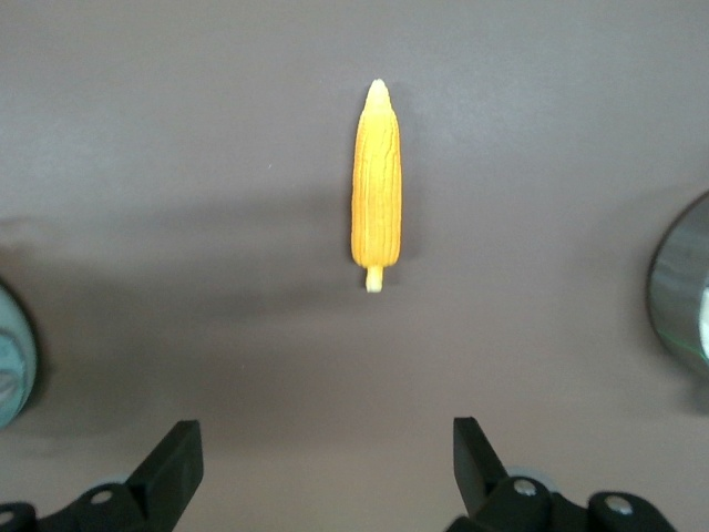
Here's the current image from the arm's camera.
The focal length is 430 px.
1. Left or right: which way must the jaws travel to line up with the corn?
right
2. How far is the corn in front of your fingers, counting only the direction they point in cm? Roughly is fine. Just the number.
26
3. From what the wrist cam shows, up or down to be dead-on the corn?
up
